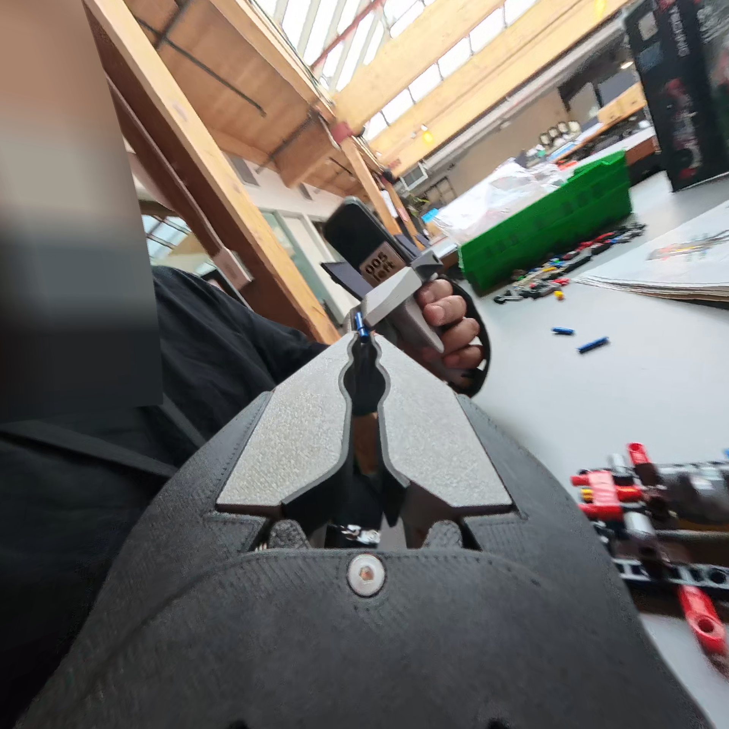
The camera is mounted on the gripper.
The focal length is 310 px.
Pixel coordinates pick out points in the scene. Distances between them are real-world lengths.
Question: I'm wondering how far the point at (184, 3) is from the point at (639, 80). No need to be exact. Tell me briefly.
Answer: Straight line: 3.19 meters.

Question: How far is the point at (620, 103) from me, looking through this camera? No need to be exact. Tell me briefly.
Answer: Close to 2.45 meters.

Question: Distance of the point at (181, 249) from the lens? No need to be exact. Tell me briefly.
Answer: 3.76 meters, roughly.

